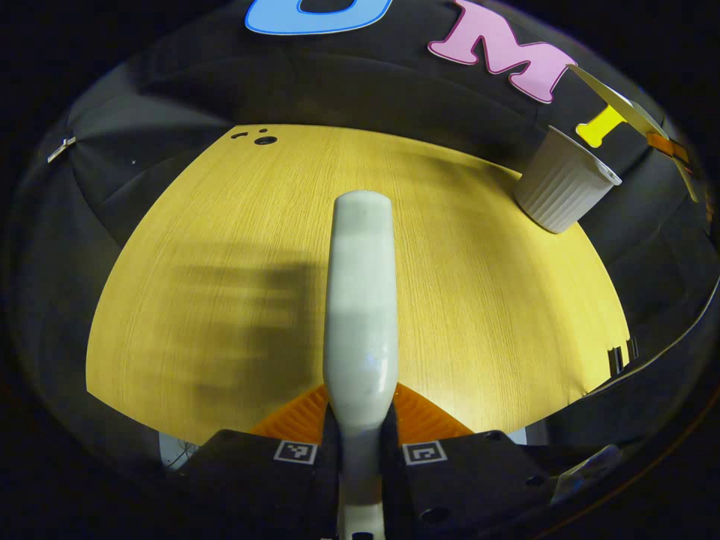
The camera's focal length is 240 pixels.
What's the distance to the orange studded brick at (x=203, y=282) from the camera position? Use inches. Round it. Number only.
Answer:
not found
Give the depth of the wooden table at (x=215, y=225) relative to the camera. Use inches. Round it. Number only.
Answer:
12
